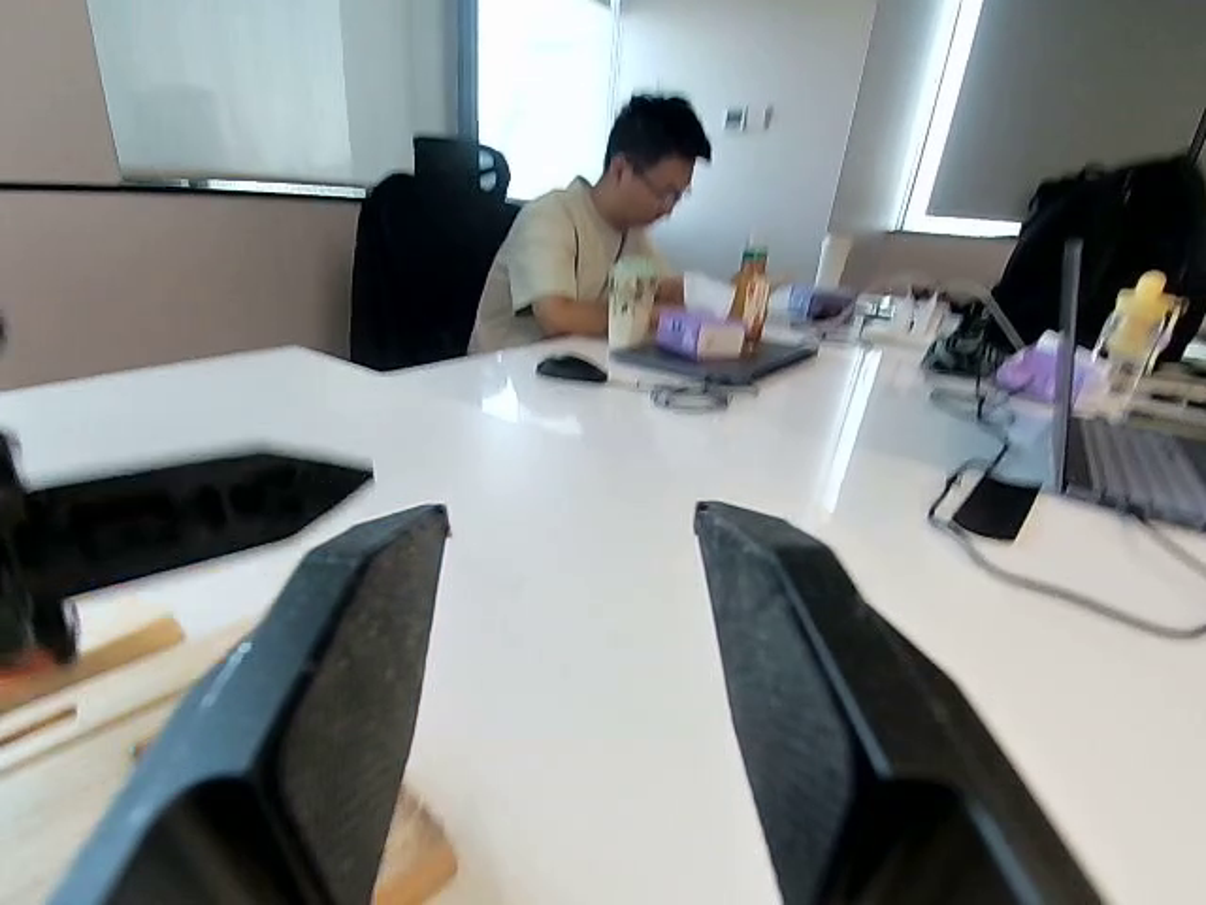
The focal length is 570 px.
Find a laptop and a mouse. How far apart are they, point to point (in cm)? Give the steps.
Laptop: at (1137, 470), depth ≈ 60.3 cm
Mouse: at (575, 368), depth ≈ 81.9 cm
Offset in the image plane ≈ 62.0 cm
Depth offset = 81.9 - 60.3 = 21.6 cm
Total distance = √(offset in the image plane² + depth offset²) = √(62.0² + 21.6²) = 65.7 cm
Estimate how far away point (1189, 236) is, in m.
0.93
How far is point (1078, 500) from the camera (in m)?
0.56
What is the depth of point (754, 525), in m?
0.09
